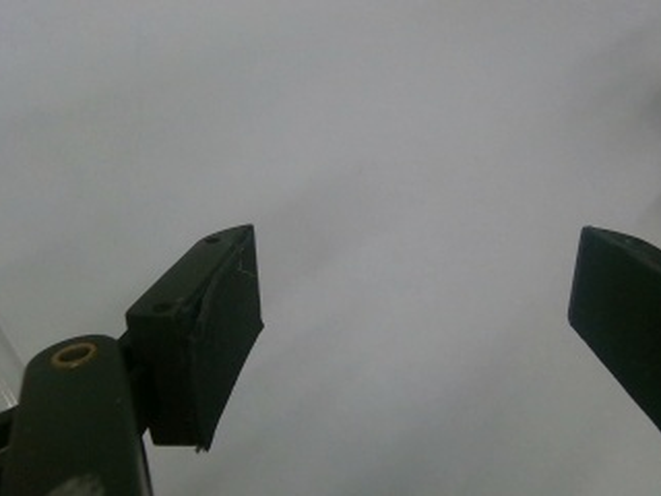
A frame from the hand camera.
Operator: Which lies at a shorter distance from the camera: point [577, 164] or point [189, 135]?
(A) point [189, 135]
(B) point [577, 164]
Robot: A
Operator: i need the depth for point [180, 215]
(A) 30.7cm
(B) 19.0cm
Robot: B
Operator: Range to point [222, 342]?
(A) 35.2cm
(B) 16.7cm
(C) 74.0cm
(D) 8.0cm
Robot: D
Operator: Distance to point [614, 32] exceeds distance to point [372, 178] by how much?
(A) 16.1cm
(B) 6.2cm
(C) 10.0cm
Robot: C
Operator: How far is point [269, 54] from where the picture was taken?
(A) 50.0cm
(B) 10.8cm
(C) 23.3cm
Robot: C
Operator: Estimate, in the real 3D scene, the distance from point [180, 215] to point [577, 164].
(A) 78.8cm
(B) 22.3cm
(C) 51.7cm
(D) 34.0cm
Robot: B
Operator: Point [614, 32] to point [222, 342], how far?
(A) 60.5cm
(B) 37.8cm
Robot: B
